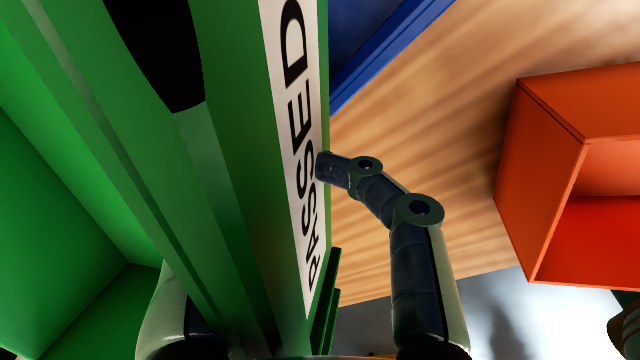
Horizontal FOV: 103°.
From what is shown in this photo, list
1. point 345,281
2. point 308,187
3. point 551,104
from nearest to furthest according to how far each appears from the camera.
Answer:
point 308,187, point 551,104, point 345,281

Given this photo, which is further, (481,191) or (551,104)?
(481,191)

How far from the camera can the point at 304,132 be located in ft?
0.223

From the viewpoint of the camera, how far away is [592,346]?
1.923 m

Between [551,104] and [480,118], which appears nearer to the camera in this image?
[551,104]

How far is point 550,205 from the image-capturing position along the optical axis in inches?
7.58

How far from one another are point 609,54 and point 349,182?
0.293m

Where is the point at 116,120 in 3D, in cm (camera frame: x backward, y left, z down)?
(-1.8, 1.5, -0.4)

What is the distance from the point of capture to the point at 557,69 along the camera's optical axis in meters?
0.232

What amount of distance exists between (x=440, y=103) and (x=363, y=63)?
0.156 metres

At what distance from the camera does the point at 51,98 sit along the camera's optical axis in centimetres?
12.5

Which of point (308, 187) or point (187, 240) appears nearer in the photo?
point (187, 240)

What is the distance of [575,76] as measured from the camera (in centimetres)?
21.8

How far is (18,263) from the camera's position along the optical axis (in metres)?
0.152

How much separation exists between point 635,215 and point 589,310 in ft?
7.272

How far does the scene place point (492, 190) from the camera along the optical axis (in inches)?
12.63

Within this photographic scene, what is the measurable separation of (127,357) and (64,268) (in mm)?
75

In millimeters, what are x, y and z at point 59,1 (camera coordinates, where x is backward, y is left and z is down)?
(-14, 14, -10)

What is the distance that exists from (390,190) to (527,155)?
0.753 ft

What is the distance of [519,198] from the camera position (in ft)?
0.808

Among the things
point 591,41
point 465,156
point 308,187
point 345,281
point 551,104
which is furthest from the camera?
point 345,281

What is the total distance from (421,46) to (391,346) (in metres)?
3.221

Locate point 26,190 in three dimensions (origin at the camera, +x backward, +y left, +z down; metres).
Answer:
(-0.152, 0.174, 0.006)
